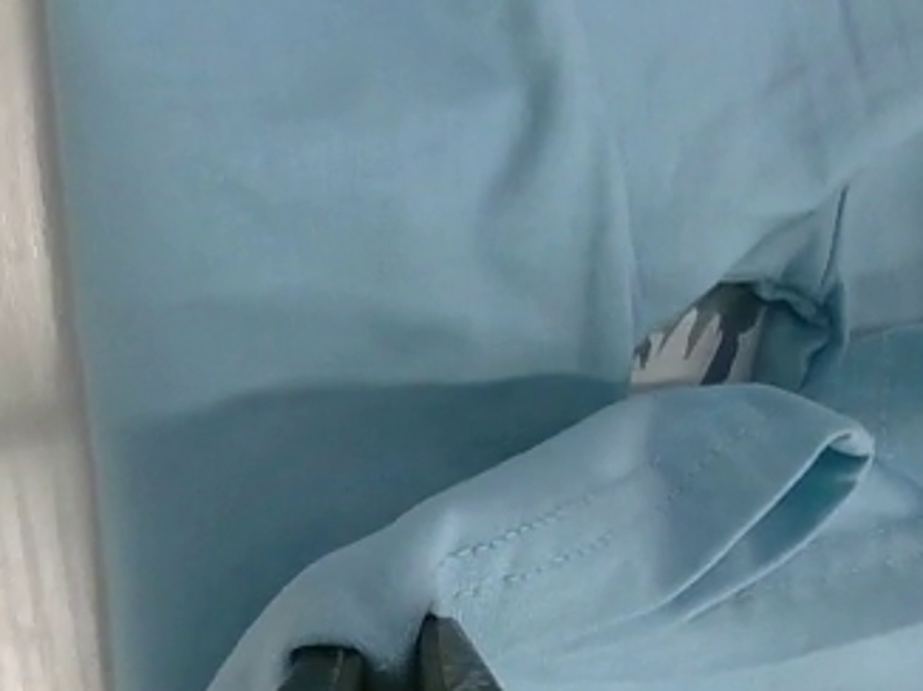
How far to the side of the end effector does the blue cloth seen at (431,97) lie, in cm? 0.6 cm right
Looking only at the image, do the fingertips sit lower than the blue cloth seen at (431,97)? yes
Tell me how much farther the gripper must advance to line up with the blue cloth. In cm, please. ~8.2 cm
